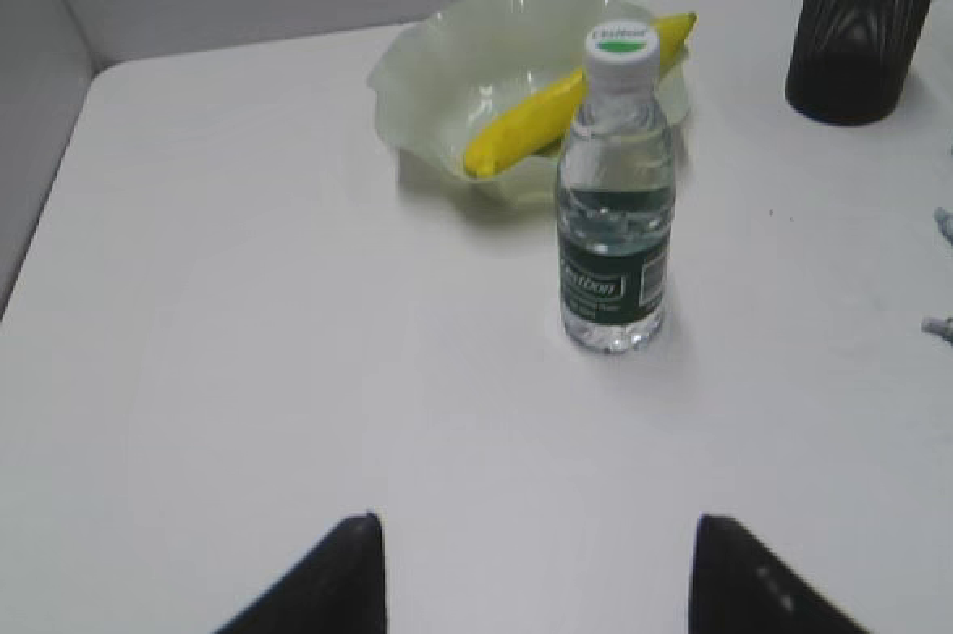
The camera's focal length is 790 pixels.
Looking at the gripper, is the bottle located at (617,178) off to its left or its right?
In the photo, the bottle located at (617,178) is found to the right of the gripper.
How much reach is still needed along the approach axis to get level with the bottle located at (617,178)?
Only counting the approach direction, the bottle located at (617,178) is forward of the fingertip plane by 25.8 cm.
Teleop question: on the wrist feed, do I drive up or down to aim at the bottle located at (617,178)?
Aiming the end effector at the bottle located at (617,178) requires, in the camera image, a move up.
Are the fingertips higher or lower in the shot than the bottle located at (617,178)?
In the shot, the fingertips appear lower than the bottle located at (617,178).
